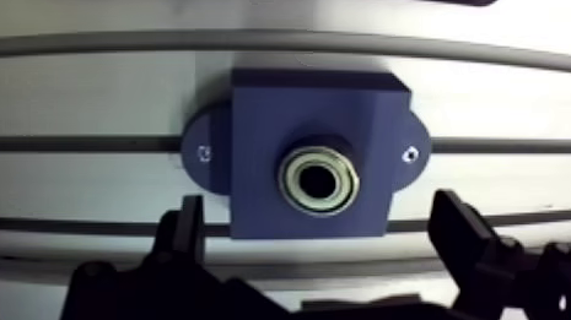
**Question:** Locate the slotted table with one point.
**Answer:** x=87, y=88

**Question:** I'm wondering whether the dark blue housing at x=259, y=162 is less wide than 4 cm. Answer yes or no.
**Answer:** no

